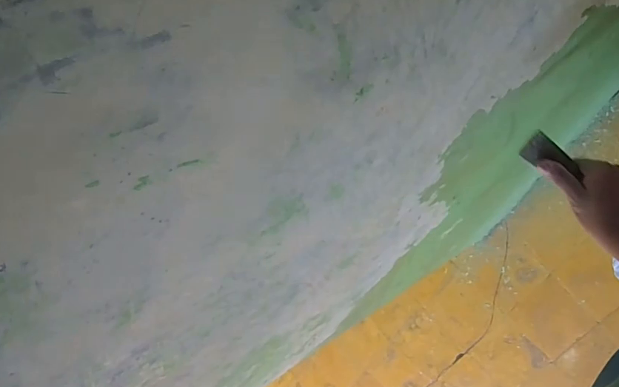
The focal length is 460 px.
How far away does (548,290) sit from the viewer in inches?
43.59

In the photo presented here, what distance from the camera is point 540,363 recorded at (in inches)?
44.76

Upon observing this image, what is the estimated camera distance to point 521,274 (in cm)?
116.1

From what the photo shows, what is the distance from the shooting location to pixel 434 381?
1.421m

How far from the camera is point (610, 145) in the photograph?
3.074ft

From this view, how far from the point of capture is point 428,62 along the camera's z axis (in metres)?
0.278

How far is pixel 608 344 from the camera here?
0.995 metres

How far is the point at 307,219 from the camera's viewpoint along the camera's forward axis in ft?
1.089

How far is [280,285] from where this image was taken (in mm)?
394
